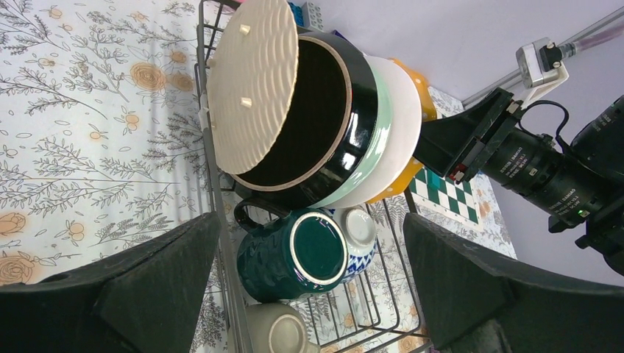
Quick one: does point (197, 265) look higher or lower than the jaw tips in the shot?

Lower.

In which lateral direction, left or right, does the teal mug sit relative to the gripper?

Left.

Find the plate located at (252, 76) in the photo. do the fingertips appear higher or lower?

Lower.

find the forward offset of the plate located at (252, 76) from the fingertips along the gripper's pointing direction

165 mm.

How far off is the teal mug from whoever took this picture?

278 mm.

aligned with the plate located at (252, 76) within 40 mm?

No.

